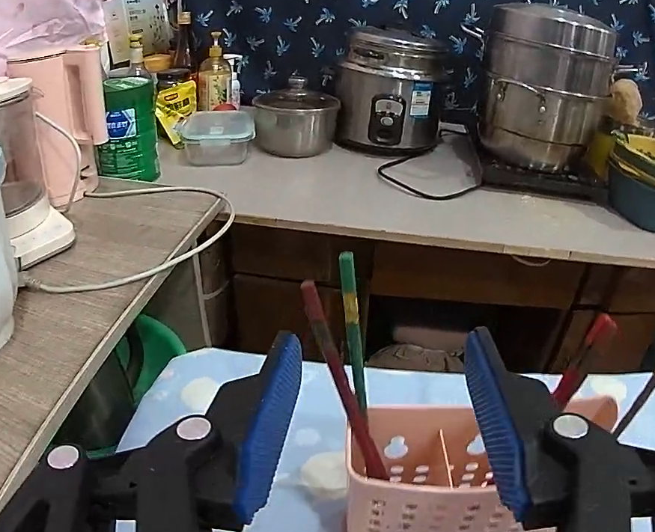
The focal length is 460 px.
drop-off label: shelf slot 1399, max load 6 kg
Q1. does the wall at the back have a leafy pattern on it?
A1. yes, it does

Q2. Verify: the steamer pot seen at (x=552, y=78) has smaller depth from the camera than the pink utensil basket seen at (x=440, y=512). Write 1 for yes and 0 for no.
A2. 0

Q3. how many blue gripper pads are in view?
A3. two

Q4. Need depth of the side counter seen at (x=6, y=378) from the camera.
A4. 36.0 cm

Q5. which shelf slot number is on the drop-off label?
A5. The label says shelf slot 1399.

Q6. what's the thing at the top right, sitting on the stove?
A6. It's a tall stacked metal steamer pot.

